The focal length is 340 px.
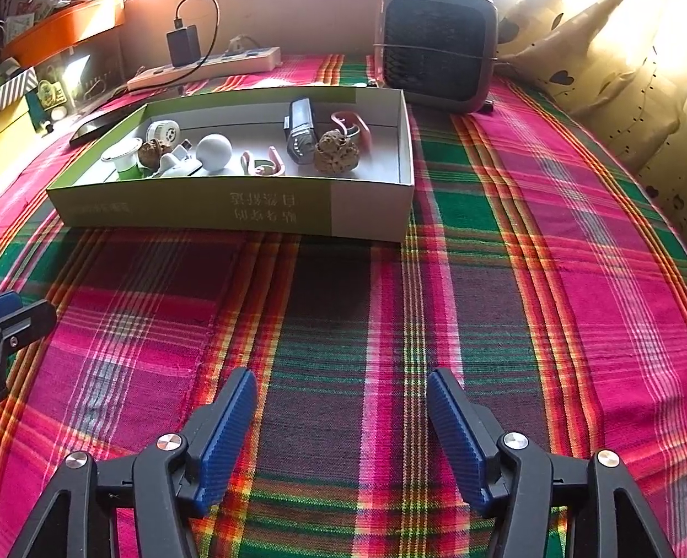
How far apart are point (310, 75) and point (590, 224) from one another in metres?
0.38

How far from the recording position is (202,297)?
15.2 centimetres

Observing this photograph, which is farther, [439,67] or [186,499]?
[439,67]

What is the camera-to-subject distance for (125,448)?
3.99 inches

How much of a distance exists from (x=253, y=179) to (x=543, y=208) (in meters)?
0.19

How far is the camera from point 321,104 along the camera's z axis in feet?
0.84

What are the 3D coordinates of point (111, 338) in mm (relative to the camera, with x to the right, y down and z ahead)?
(-112, 28, 135)

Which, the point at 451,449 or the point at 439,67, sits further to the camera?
the point at 439,67

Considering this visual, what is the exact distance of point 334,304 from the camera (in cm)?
15.0

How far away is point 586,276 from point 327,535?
7.28 inches

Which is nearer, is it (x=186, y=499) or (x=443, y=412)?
(x=186, y=499)

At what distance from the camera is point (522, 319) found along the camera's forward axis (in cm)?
14.4

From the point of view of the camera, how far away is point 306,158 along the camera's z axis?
219 millimetres

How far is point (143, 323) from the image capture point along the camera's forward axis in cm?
14.1

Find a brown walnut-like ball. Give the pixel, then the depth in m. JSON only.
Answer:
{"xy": [336, 151], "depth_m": 0.194}

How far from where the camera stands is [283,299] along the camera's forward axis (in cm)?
15.2

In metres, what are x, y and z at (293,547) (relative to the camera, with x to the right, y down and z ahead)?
(-0.016, 0.087, 0.084)

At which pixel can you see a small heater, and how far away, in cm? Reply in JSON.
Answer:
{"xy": [438, 51], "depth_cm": 25.5}

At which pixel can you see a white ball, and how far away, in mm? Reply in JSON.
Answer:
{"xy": [214, 151], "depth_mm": 209}

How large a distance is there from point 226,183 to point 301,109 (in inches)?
4.42
